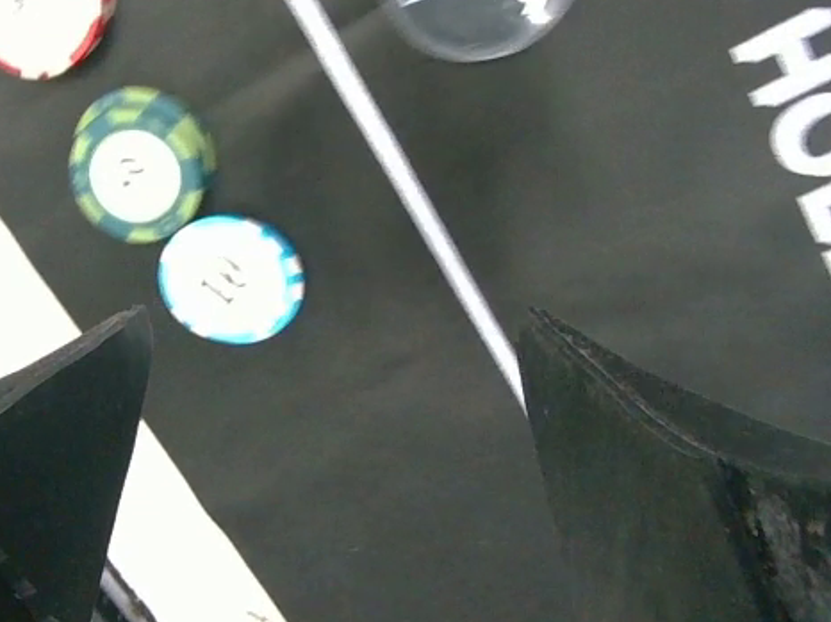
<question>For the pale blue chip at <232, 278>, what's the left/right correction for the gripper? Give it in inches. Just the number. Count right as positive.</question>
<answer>-1.3</answer>
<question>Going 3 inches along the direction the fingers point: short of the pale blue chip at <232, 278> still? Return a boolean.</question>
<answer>False</answer>
